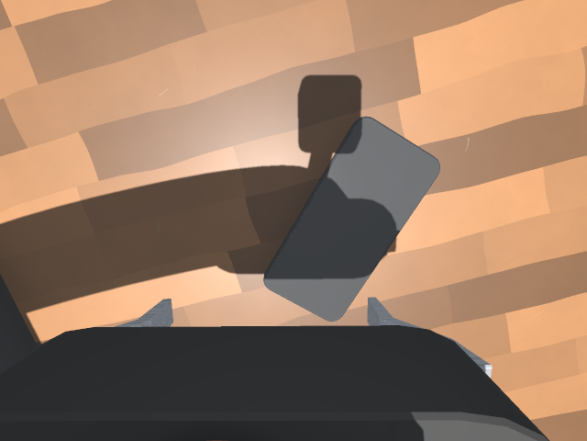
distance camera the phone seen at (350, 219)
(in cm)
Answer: I'd estimate 19.3 cm.
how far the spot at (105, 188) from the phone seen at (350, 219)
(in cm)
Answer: They're about 18.3 cm apart.
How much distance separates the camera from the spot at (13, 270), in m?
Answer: About 0.213 m from the camera.
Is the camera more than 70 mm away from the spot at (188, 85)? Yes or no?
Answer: yes
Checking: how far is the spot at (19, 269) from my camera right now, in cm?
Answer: It's about 21.3 cm away.
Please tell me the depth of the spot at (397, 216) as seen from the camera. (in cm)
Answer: I'd estimate 19.3 cm.
